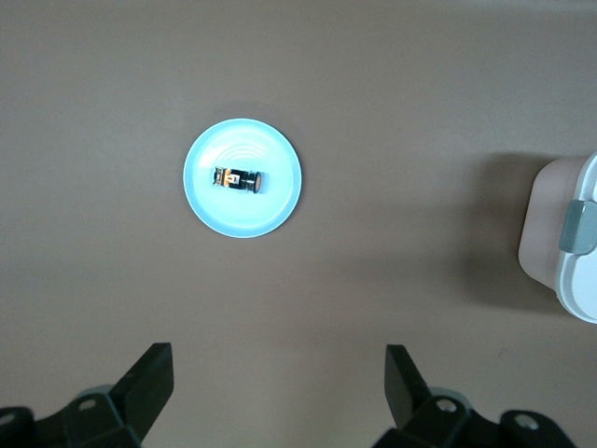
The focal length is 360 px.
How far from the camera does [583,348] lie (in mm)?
621

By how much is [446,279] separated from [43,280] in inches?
27.00

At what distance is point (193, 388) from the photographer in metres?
0.64

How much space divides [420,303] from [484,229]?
6.40 inches

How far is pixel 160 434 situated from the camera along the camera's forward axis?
65.5 cm

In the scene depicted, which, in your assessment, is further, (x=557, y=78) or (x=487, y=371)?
(x=487, y=371)

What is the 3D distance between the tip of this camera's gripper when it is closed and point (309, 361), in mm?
497

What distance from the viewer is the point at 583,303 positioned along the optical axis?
0.45m

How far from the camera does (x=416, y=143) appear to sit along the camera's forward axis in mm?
574

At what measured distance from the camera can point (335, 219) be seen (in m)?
0.59

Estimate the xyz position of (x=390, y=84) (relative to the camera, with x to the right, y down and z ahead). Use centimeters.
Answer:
(13.8, -22.3, 56.1)

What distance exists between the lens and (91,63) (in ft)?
1.84

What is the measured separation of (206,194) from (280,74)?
0.22 meters

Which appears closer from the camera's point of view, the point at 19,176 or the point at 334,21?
the point at 334,21

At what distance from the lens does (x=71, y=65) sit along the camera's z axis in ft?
1.84

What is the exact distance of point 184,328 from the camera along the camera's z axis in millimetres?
624

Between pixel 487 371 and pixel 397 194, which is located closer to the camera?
pixel 397 194

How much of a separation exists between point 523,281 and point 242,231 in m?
0.48

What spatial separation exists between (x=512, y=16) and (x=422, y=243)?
371 millimetres

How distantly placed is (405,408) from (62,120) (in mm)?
659

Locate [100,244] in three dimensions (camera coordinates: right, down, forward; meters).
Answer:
(-0.338, 0.027, 0.604)

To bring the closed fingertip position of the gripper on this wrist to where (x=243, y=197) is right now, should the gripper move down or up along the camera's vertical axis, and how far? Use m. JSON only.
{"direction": "up", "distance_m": 0.111}

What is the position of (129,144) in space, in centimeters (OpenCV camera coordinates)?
(-27.7, -13.5, 57.9)

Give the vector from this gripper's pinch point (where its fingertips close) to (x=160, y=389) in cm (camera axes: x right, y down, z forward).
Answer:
(-4.4, 0.1, -2.4)

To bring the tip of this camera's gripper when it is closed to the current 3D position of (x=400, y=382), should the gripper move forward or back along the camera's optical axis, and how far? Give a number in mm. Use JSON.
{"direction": "back", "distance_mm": 39}
